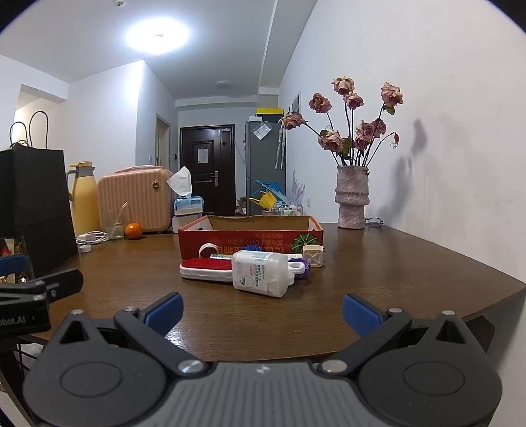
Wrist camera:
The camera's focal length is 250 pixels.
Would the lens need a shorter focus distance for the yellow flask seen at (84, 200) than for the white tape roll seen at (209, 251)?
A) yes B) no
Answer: B
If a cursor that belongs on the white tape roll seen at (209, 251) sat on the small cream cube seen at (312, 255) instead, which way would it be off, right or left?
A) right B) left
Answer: A
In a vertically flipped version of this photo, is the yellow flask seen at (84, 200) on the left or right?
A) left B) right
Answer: A
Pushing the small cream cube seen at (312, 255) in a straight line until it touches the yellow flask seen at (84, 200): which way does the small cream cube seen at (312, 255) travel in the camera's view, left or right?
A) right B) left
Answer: B
